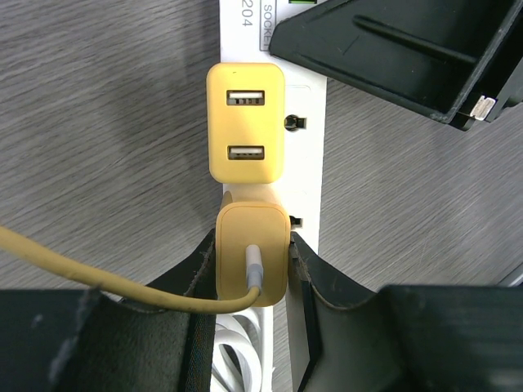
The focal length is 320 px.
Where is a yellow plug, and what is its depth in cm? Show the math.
Position in the image: (246, 93)
Edge pixels: (245, 63), (245, 183)
Size in pixels = 183 - 63 = 120 px
Actual size ≈ 4.3 cm
Distance from the camera = focal length * actual size / size in pixels = 320 * 4.3 / 120 = 11.5 cm
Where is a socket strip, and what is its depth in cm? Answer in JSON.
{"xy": [248, 20], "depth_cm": 13.9}
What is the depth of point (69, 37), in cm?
14.1
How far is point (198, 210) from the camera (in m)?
0.18
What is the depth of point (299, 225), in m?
0.16
